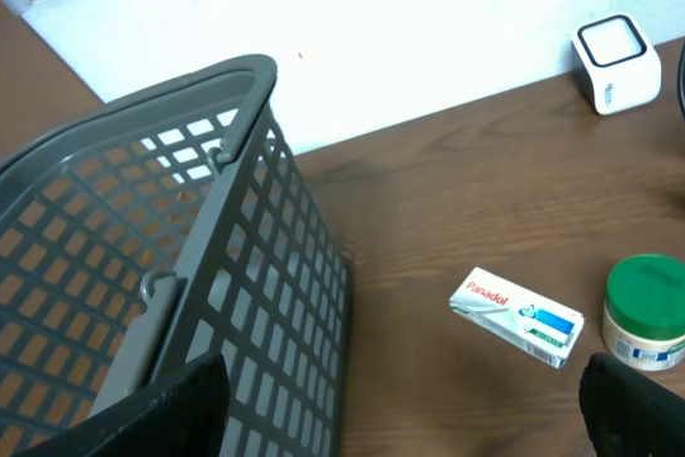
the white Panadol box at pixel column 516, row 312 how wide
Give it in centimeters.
I'd say 5.2cm.

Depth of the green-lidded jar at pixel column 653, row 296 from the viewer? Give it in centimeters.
The green-lidded jar at pixel column 653, row 296 sits about 30.8cm away.

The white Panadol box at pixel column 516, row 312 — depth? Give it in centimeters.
I'd estimate 39.2cm.

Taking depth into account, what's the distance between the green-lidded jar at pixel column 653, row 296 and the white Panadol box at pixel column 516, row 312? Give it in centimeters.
12.0cm or so.

